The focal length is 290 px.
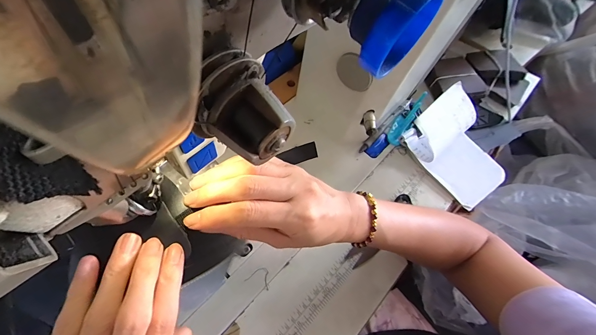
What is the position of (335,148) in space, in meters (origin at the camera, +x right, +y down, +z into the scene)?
(0.059, -0.030, 0.445)

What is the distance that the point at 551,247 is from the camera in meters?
0.44

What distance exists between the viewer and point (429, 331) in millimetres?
508

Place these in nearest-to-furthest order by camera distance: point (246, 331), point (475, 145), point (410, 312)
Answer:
1. point (246, 331)
2. point (475, 145)
3. point (410, 312)

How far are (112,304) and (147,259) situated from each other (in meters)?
0.03

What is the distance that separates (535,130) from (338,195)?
2.109 feet

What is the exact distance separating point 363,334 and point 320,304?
0.20 m

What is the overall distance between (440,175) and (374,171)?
0.10m

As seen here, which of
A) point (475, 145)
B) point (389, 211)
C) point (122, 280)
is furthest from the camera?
point (475, 145)

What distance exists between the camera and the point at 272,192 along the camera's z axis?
183 millimetres

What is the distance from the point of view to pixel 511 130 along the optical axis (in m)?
0.49

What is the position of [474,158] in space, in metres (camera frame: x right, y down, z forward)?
(0.284, -0.015, 0.459)

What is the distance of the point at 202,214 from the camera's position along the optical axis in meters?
0.19

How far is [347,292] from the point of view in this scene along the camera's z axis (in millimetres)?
346

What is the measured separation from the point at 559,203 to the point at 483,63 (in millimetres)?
312

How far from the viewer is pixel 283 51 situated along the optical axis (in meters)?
0.50

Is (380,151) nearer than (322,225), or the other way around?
(322,225)

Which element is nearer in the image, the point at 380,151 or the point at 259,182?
the point at 259,182

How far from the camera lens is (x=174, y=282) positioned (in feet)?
0.57

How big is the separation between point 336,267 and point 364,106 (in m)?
0.21

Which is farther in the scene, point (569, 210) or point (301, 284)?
point (569, 210)

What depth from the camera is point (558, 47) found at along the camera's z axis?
0.74m

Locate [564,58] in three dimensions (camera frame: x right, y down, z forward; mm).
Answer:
(647, -264, 692)
